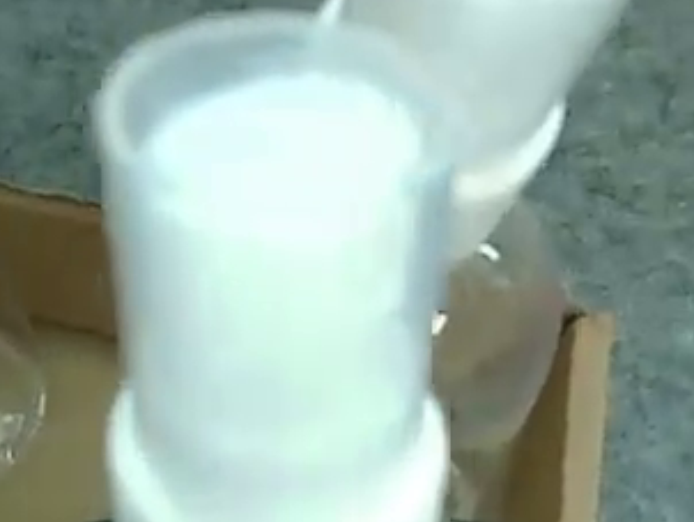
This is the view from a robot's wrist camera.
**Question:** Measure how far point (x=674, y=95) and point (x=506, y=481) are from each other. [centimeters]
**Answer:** 11.1 centimetres

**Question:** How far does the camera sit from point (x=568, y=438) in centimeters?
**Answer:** 16.3 centimetres

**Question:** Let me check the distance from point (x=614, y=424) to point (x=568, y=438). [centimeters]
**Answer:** 4.8 centimetres

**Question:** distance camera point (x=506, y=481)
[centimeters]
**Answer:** 19.2 centimetres

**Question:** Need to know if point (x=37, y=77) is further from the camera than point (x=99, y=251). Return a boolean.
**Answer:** true

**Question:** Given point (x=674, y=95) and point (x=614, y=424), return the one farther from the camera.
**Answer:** point (x=674, y=95)

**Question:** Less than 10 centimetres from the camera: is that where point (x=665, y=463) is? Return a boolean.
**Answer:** false

